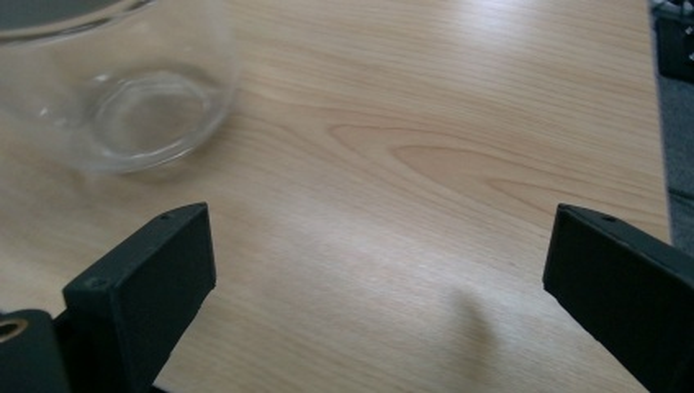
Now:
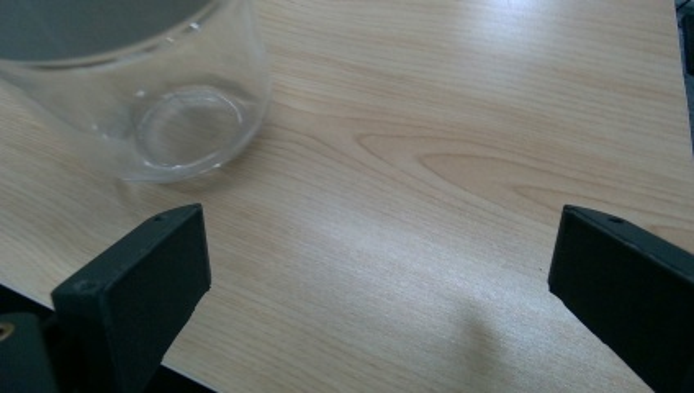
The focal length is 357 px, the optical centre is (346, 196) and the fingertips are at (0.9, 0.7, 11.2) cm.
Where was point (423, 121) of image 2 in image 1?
[397, 113]
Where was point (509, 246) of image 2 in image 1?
[481, 240]
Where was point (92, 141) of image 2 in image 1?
[44, 128]
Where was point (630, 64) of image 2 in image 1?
[603, 59]
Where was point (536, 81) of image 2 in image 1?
[513, 74]
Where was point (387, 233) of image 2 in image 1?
[357, 226]
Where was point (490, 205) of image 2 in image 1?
[463, 198]
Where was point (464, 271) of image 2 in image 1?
[435, 265]
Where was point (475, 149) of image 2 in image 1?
[449, 142]
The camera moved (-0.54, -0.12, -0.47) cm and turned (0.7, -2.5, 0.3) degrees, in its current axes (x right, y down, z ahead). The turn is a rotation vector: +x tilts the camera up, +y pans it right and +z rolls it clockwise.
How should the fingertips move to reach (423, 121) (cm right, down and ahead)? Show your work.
Same point in image 1: (397, 113)
Lens distortion: small, but there's too little parallax to triangulate reliably
Depth by eye ≈ 16.0 cm
Right of the camera = (x - centre x) × depth / focal length = (423 - 346) × 16.0 / 357 = 3.5 cm
Down from the camera = (y - centre y) × depth / focal length = (121 - 196) × 16.0 / 357 = -3.4 cm
Offset = (right, down, depth) - fingertips = (3.5, -3.4, 16.0) - (0.9, 0.7, 11.2) = (2.6, -4.1, 4.8) cm
Between the fingers? no
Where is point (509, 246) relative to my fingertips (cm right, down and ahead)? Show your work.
Same point in image 1: (481, 240)
Lens distortion: small
Without the rotation = (481, 240) rotated by (-0.7, 2.5, -0.3) degrees = (500, 244)
Shift in x = 500 - 509 = -9 px, too small to triangulate
Depth by eye ≈ 12.9 cm
Right of the camera = (x - centre x) × depth / focal length = (509 - 346) × 12.9 / 357 = 5.9 cm
Down from the camera = (y - centre y) × depth / focal length = (246 - 196) × 12.9 / 357 = 1.8 cm
Offset = (right, down, depth) - fingertips = (5.9, 1.8, 12.9) - (0.9, 0.7, 11.2) = (5.0, 1.1, 1.7) cm
Between the fingers? no
